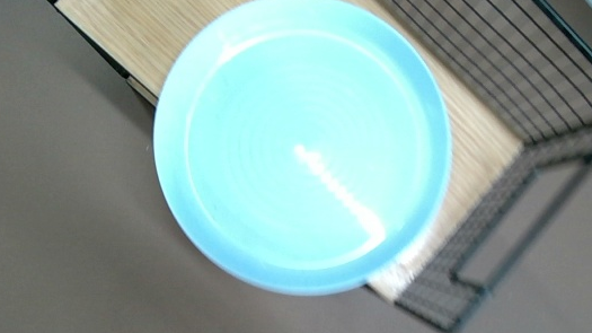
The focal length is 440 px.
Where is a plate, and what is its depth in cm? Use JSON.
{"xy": [303, 129], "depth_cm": 28.6}
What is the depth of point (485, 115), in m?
0.310
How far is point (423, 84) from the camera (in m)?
0.285
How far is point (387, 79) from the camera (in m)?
0.289
